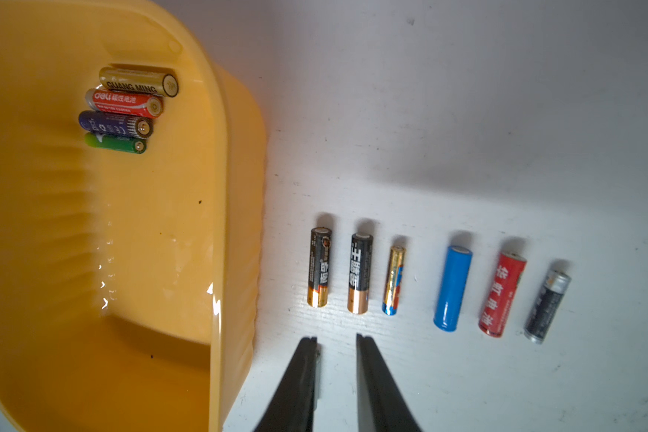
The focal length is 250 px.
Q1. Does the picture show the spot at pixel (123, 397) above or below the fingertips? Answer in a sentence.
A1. The spot at pixel (123, 397) appears below the fingertips in the picture.

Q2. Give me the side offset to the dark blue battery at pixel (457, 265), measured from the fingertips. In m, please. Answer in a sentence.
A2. The lateral shift required before the jaws line up with the dark blue battery at pixel (457, 265) is 0.073 metres to the right.

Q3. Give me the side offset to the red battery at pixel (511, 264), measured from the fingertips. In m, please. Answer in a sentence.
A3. The lateral shift required before the jaws line up with the red battery at pixel (511, 264) is 0.101 metres to the right.

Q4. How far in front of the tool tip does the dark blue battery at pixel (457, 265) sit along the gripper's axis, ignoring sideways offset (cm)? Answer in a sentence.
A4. Projected onto the approach axis, the distance from the fingertips to the dark blue battery at pixel (457, 265) comes to 5.5 centimetres.

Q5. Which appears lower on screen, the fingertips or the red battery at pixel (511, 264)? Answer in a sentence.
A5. In the frame, the fingertips appear lower than the red battery at pixel (511, 264).

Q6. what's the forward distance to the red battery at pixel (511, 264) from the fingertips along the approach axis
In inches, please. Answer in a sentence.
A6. The fingertips would come level with the red battery at pixel (511, 264) after a forward move of 2.0 inches.

